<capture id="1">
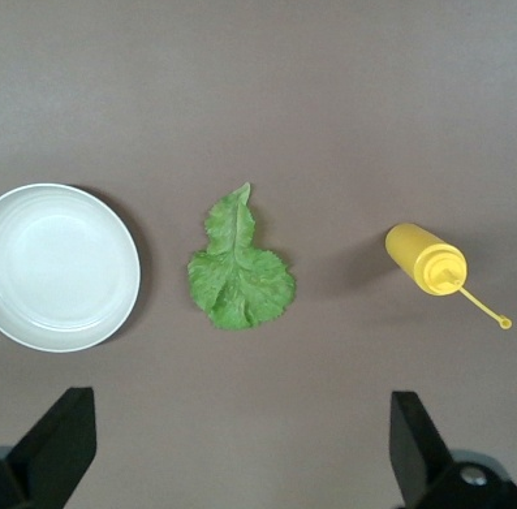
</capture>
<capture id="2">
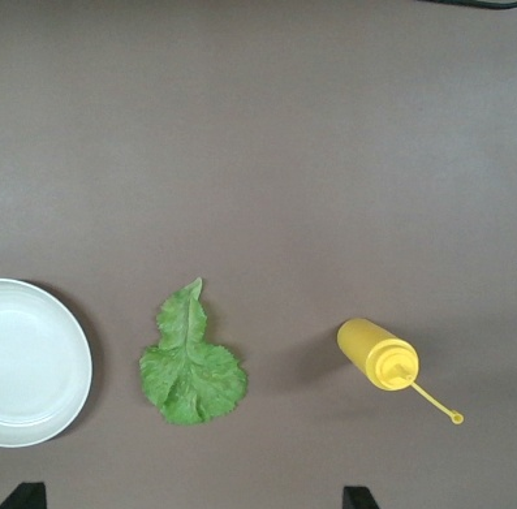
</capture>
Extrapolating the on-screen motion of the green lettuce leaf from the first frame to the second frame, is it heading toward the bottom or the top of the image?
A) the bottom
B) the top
A
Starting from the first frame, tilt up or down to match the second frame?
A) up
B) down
A
